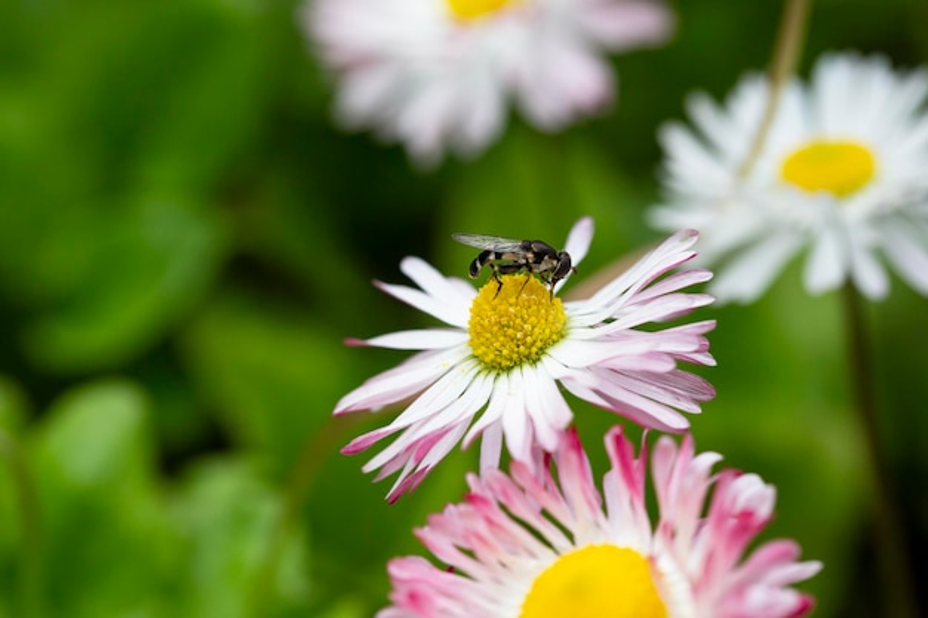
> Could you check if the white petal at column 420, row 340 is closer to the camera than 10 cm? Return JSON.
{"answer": false}
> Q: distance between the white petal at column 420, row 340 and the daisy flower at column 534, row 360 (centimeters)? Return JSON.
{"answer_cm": 1.0}
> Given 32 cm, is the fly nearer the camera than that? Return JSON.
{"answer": true}
